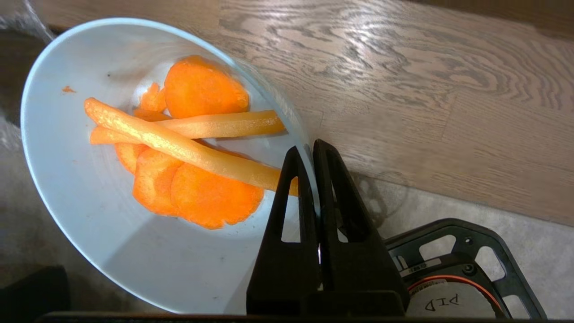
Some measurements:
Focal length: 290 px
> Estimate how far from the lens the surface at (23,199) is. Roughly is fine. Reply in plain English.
Approximately 981 mm.
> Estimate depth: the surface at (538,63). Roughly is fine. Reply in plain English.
Somewhere near 665 mm.
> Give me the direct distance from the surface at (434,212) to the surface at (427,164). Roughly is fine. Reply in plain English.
That's roughly 144 mm.
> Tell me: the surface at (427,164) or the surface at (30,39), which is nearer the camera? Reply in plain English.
Should be the surface at (30,39).
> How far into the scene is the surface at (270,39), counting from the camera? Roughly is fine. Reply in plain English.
Looks like 730 mm.
